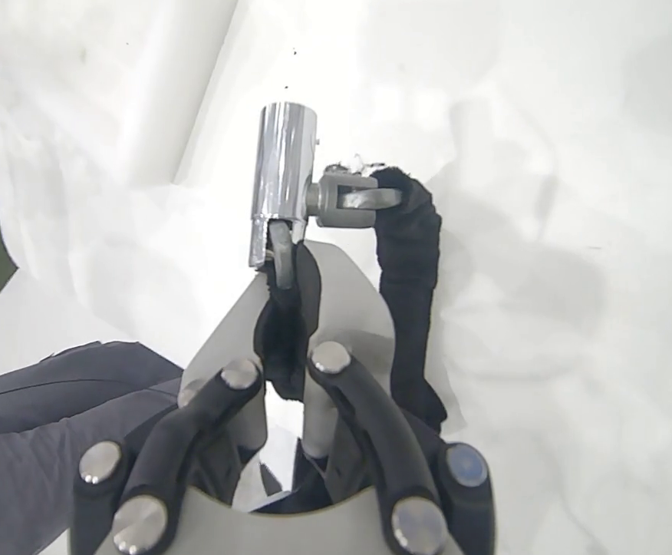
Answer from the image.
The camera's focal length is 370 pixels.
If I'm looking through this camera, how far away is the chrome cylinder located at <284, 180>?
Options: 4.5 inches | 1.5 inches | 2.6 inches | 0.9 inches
4.5 inches
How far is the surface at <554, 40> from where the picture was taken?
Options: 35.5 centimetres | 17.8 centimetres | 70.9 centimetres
17.8 centimetres
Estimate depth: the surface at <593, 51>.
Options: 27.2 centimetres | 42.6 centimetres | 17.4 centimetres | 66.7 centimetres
17.4 centimetres
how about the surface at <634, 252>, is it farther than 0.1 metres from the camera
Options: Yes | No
Yes
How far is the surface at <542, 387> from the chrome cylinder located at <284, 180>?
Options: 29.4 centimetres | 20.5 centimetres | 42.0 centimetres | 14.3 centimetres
20.5 centimetres
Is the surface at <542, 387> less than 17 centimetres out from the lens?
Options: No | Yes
No
